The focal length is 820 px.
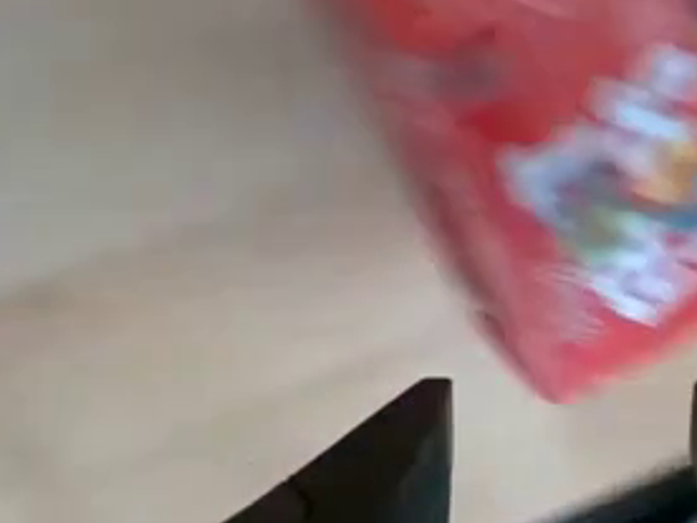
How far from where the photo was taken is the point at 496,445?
0.731 ft

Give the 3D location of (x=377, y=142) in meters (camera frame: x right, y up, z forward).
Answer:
(0.005, 0.020, 0.140)

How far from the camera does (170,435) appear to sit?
0.583 feet

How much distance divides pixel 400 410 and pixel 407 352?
0.09 m

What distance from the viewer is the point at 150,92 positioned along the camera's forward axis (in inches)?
4.86

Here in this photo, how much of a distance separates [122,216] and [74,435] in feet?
0.18

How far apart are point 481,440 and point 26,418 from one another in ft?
0.36

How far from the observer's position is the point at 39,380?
6.15 inches

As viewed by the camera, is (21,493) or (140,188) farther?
(21,493)

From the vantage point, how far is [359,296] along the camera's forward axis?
0.17 metres

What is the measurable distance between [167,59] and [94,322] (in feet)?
0.17

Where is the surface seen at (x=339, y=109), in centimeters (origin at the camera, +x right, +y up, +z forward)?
(-0.1, 2.4, 13.4)

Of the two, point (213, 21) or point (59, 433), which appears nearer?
point (213, 21)

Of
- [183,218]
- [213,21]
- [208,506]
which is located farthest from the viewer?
[208,506]

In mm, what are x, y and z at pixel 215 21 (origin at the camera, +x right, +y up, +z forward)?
(-17, 33, 119)

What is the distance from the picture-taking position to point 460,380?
7.68 inches

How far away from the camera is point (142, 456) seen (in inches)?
7.08

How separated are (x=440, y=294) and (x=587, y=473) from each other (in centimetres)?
11.6

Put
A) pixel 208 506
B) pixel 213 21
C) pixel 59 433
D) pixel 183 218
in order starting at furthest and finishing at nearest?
pixel 208 506 → pixel 59 433 → pixel 183 218 → pixel 213 21

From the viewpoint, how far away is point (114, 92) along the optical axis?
0.12 meters

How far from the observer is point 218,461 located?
18.9 centimetres

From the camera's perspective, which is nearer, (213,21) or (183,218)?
(213,21)
